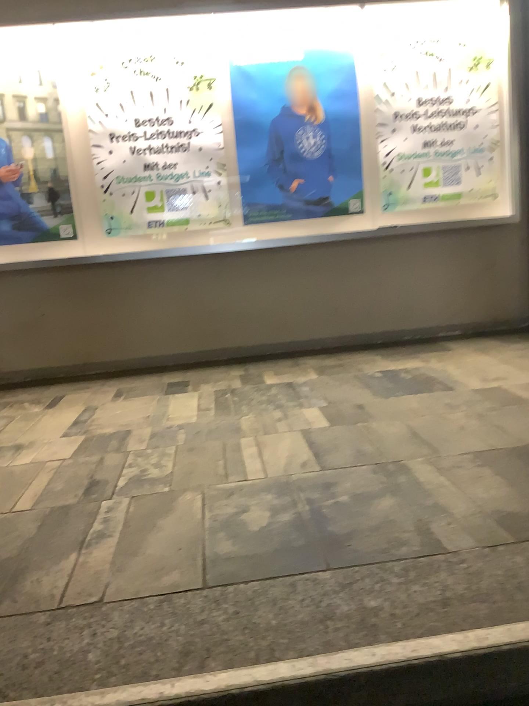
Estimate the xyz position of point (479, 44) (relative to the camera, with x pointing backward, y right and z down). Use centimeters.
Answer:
(-391, 144, -200)

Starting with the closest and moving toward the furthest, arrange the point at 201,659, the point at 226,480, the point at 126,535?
1. the point at 201,659
2. the point at 126,535
3. the point at 226,480

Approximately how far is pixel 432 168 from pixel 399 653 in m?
3.59

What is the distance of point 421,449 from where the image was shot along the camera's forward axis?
6.63 feet

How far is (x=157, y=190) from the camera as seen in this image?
3.85 metres

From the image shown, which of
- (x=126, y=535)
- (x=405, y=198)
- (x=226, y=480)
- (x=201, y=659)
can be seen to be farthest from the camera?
(x=405, y=198)

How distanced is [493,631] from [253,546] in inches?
23.6

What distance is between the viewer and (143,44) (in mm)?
3689

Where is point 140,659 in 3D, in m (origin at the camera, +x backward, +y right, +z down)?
(-1.09, -0.23, 0.58)

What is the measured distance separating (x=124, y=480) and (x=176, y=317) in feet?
7.04

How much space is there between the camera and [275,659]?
104 cm

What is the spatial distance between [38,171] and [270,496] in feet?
9.59

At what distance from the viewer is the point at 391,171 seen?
4.00 metres

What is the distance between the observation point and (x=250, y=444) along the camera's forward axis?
2.26 m

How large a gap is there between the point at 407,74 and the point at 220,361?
2.30 metres

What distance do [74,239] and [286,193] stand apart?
143cm

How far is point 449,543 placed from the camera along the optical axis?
139 cm

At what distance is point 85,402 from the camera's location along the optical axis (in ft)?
10.5

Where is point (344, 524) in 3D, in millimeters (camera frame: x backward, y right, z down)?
(-1533, 212, 466)

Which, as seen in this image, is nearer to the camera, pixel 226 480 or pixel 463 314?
pixel 226 480

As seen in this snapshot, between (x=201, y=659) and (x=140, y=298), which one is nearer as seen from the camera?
(x=201, y=659)

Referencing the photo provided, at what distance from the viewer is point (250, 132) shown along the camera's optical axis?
387cm

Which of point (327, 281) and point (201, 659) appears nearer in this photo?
point (201, 659)
